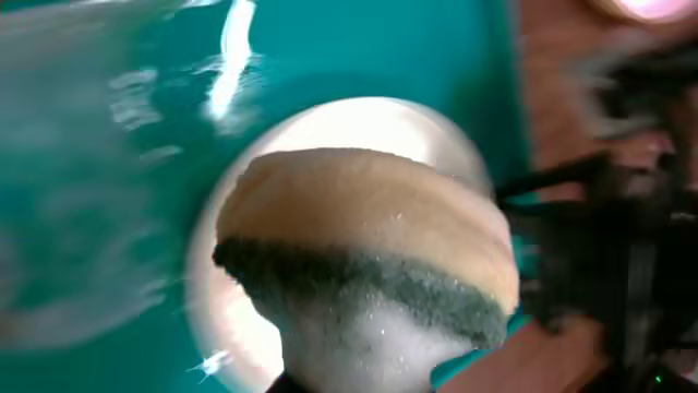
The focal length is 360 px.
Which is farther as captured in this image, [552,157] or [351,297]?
[552,157]

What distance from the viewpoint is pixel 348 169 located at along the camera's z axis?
0.08 metres

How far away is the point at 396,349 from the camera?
0.07m

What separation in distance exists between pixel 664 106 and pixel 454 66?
114 millimetres

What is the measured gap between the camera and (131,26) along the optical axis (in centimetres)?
15.2

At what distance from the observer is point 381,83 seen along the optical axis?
0.20 meters

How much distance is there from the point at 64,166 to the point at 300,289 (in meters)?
0.14

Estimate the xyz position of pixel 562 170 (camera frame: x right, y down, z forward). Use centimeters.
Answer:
(14.1, -1.7, 23.3)

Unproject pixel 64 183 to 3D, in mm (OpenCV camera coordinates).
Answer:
(-124, -6, 153)

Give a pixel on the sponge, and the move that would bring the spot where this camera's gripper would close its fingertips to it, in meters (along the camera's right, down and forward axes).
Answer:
(360,240), offset (0.003, -0.025, -0.023)

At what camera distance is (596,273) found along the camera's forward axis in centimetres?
15.6

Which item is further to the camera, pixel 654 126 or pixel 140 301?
pixel 140 301

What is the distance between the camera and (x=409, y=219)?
75mm

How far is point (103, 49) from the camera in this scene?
0.489 ft

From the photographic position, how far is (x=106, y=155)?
0.16 meters

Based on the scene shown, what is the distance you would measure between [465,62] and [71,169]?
0.22m

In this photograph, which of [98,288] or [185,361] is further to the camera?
[185,361]

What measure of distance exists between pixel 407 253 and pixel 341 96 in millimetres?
142
